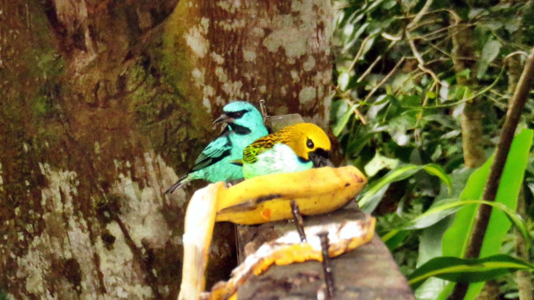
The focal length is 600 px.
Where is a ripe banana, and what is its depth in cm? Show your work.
Pixel: (285, 190)
Opposite edges: (217, 207), (365, 180)
Size in the image = √((365 − 217)² + (207 − 180)²) = 150 px
True size ≈ 14.1 cm
Depth = focal length × true size ÷ size in the image = 600 × 14.1 ÷ 150 = 56.4 cm
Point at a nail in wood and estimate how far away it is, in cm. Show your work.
Pixel: (327, 264)
Opposite edges: (323, 231), (330, 297)
Size in the image = √((330 − 323)² + (297 − 231)²) = 66 px
True size ≈ 5.1 cm
Depth = focal length × true size ÷ size in the image = 600 × 5.1 ÷ 66 = 46.4 cm
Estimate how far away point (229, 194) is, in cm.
55.3
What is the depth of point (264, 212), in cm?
56.8
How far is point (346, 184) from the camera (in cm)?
56.3
